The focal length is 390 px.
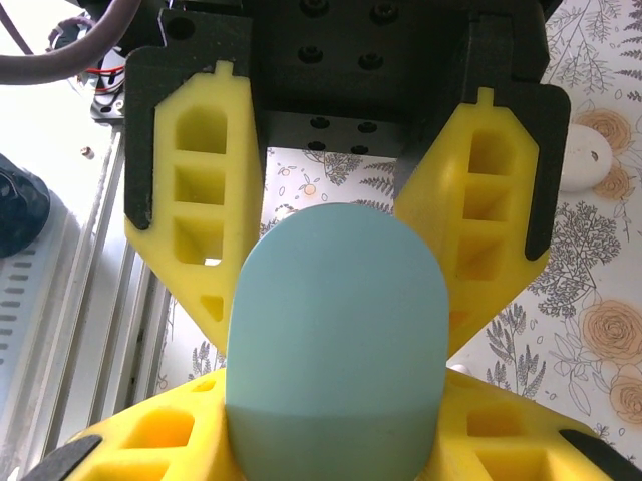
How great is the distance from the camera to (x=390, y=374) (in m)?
0.067

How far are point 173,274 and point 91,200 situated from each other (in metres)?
0.305

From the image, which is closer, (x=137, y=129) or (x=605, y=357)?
(x=137, y=129)

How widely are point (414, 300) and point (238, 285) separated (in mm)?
31

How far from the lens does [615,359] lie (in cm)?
24.4

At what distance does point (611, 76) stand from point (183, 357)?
39.1 cm

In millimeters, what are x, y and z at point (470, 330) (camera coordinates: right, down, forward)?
(34, 21, 90)

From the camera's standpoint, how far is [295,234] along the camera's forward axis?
6.9 centimetres

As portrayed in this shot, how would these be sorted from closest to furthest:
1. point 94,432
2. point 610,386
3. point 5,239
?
point 94,432 < point 610,386 < point 5,239

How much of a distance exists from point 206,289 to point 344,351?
34mm

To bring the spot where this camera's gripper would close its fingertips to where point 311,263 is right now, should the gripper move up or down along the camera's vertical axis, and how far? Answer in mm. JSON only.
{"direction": "up", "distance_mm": 32}

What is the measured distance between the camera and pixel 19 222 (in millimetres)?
306

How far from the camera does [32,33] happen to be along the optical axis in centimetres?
41.1

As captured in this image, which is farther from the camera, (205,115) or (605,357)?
(605,357)

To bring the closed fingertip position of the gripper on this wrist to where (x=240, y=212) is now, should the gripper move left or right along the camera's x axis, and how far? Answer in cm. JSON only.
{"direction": "left", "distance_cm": 1.9}

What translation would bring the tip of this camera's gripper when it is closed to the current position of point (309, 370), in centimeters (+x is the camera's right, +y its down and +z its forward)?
(-0.4, -1.3, -2.6)

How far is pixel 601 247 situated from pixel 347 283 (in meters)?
0.271

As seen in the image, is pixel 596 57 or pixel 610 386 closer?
pixel 610 386

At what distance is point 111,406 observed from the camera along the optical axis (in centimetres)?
27.7

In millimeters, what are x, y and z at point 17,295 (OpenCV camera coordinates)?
(-251, 45, 317)

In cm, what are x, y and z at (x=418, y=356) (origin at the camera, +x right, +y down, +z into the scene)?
(1.6, 2.0, 6.8)

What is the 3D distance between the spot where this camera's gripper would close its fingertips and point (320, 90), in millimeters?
81

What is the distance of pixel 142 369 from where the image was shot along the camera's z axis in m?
0.283

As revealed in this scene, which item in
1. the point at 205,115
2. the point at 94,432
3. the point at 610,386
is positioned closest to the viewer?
the point at 94,432

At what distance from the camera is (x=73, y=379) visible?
28.8 centimetres

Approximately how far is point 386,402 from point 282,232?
3.4 centimetres

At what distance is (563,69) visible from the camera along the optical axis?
0.311 meters
